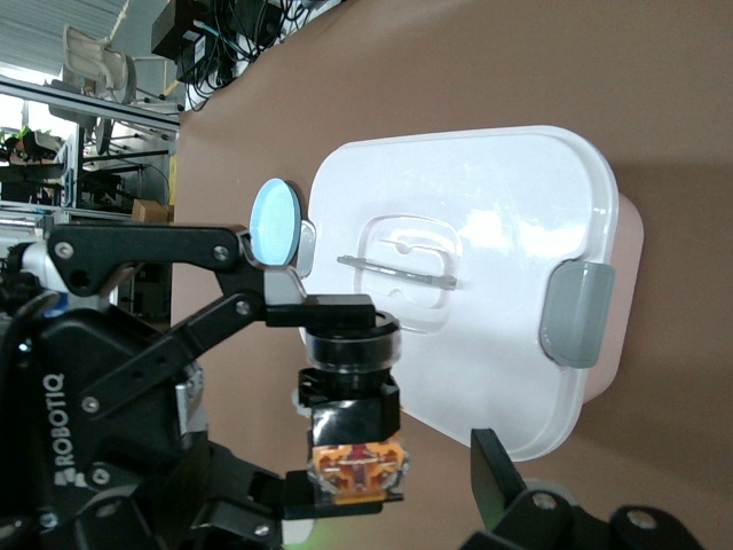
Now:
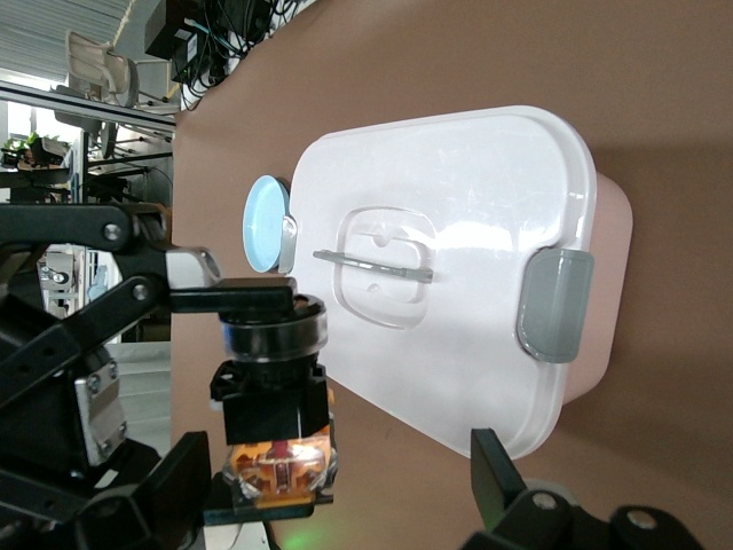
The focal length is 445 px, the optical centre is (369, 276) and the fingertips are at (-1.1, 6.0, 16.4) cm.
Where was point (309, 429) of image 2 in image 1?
[384, 434]
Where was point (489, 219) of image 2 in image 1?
[514, 231]
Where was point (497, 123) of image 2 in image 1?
[524, 141]
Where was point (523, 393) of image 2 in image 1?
[545, 396]
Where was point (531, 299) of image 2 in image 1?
[555, 308]
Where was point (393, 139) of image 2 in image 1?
[418, 151]
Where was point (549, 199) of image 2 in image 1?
[574, 215]
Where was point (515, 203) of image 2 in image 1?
[541, 217]
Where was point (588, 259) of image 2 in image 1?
[610, 272]
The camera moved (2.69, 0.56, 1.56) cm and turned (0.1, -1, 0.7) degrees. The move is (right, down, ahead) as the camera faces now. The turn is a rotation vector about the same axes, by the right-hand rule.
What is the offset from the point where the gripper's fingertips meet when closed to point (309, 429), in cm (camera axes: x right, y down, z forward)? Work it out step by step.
Same point in image 1: (384, 434)
Lens distortion: small
With the camera's turn undone = (384, 434) rotated by (-0.1, 1, -0.7) degrees = (394, 435)
Disparity in x = 394 − 309 = 85 px
Pixels from centre = 394 − 369 = 25 px
Depth = (focal length × move right − pixels from centre × move ahead) / disparity = (445 × 2.69 − 25 × 1.56) / 85 = (1197.05 − 39) / 85 = 1158.05 / 85 = 13.6 cm
Right of the camera = (x − centre x) × depth / focal length = (309 − 369) × 13.6 / 445 = -1.8 cm
Down from the camera = (y − centre y) × depth / focal length = (429 − 276) × 13.6 / 445 = 4.7 cm
Offset = (right, down, depth) − fingertips = (-1.8, 4.7, 13.6) − (-1.1, 6.0, 16.4) = (-0.7, -1.3, -2.8) cm
Between the fingers? maybe
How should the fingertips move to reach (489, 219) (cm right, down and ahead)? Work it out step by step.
Same point in image 1: (514, 231)
Lens distortion: small
With the camera's turn undone = (514, 231) rotated by (-0.1, 1, -0.7) degrees = (522, 230)
Disparity in x = 522 − 489 = 33 px
Pixels from centre = 522 − 369 = 153 px
Depth = (focal length × move right − pixels from centre × move ahead) / disparity = (445 × 2.69 − 153 × 1.56) / 33 = (1197.05 − 238.68) / 33 = 958.37 / 33 = 29.0 cm
Right of the camera = (x − centre x) × depth / focal length = (489 − 369) × 29.0 / 445 = 7.8 cm
Down from the camera = (y − centre y) × depth / focal length = (219 − 276) × 29.0 / 445 = -3.7 cm
Offset = (right, down, depth) − fingertips = (7.8, -3.7, 29.0) − (-1.1, 6.0, 16.4) = (8.9, -9.7, 12.6) cm
Between the fingers? no
